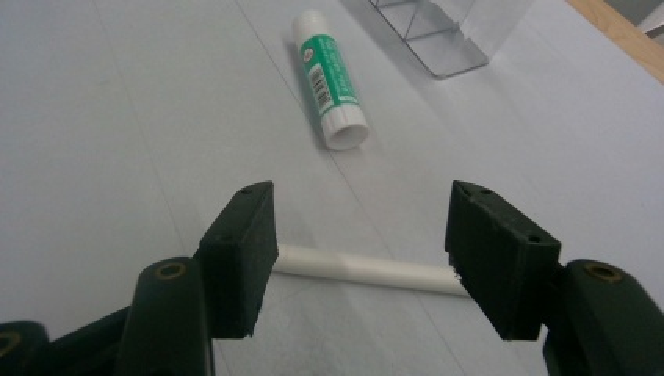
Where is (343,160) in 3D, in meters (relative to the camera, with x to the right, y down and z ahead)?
(0.007, -0.016, 0.202)

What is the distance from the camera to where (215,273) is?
2.72 inches

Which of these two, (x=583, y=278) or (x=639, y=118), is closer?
(x=583, y=278)

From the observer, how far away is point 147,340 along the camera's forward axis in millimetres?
50

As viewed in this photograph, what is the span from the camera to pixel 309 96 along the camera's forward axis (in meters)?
0.221

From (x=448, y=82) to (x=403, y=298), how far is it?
0.532 ft

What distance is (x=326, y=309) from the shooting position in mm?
161

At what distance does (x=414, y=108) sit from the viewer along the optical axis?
0.756ft

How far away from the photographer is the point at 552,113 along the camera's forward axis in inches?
9.86

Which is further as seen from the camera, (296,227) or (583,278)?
(296,227)

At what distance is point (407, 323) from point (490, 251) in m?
0.099

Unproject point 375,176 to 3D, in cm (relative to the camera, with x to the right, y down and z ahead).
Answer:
(2.6, -0.7, 20.1)

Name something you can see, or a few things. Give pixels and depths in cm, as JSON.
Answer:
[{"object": "glue stick", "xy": [331, 77], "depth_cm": 19.8}, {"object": "white pen", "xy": [368, 271], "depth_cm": 16.2}, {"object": "organizer", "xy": [426, 36], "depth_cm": 25.0}]

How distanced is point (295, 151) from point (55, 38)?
16.8 centimetres

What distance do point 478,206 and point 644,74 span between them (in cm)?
32.8

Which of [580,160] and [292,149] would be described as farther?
[580,160]

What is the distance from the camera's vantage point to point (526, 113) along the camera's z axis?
24.6 cm

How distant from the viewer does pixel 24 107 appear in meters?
0.185
